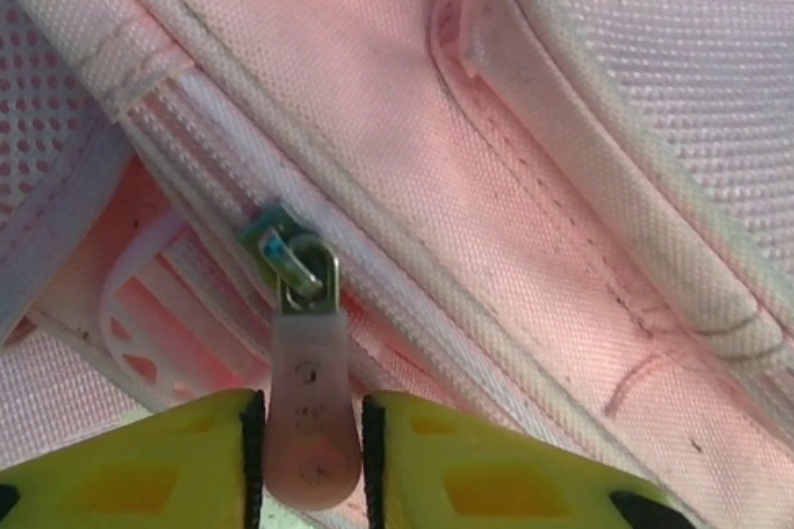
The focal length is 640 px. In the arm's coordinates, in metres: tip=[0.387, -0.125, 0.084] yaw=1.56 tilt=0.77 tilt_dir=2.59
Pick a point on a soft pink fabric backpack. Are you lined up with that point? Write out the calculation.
Soft pink fabric backpack: pixel (600, 43)
Spot straight below the gripper: (313, 423)
Gap right in the picture ≈ 0.035 m
Gap up in the picture ≈ 0.055 m
Picture right, in the arm's axes = (cos(yaw), sin(yaw)) = (cos(1.56), sin(1.56)) = (0.011, 1.000)
Picture up, in the arm's axes = (-sin(yaw), cos(yaw)) = (-1.000, 0.011)
Move = gap right × picture right + gap up × picture up = 0.035 × (0.011, 1.000) + 0.055 × (-1.000, 0.011) = (-0.055, 0.036) m
Target = tip + move = (0.387, -0.125) + (-0.055, 0.036) = (0.332, -0.089) m
Distance to move = √((-0.055)² + 0.036²) = 0.066 m
Lined up (within 0.02 m)? 0.066 ≥ 0.02, so no
